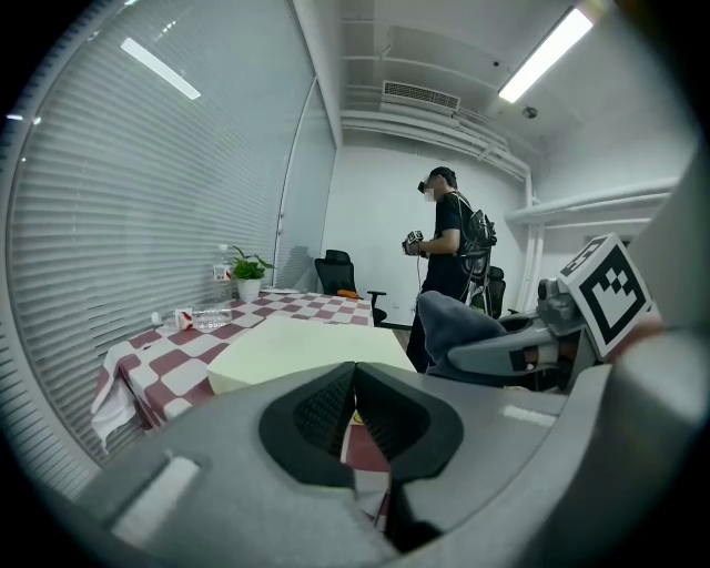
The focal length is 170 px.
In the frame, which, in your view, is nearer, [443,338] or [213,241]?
[443,338]

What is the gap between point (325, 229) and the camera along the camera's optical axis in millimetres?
2138

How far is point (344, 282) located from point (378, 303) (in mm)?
635

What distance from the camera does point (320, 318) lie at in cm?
58.4

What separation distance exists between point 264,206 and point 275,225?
0.165m

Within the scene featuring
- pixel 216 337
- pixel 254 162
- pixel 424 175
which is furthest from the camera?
pixel 424 175

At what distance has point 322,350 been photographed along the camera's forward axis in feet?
0.971

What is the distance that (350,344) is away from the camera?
0.330 metres

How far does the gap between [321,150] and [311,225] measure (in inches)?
30.89

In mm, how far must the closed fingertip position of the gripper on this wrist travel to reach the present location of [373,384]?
26

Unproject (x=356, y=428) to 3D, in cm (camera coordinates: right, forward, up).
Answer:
(0.4, 20.6, -22.7)

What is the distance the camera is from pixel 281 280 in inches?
44.31

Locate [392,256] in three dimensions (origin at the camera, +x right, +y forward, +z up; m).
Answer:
(0.514, 2.222, 0.325)

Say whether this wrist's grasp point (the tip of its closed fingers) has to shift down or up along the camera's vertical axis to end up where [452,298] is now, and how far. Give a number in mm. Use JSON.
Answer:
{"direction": "up", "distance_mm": 33}

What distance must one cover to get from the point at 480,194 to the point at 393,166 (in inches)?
58.77

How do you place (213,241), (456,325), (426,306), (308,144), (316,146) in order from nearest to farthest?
(456,325)
(426,306)
(213,241)
(308,144)
(316,146)

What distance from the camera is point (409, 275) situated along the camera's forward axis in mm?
2255

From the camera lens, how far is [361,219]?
7.079ft

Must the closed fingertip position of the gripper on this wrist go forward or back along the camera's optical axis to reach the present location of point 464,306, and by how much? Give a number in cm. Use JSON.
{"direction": "forward", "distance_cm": 4.4}

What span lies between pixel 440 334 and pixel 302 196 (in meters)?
1.410

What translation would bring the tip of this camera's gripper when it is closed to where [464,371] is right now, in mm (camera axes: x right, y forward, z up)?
(98, 22, -34)

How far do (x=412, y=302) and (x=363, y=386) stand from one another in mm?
2380

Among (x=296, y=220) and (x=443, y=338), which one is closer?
(x=443, y=338)

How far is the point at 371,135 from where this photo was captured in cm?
206.6

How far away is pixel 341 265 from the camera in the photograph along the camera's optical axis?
2007 millimetres

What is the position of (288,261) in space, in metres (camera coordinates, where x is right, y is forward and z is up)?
(-0.495, 1.217, 0.148)
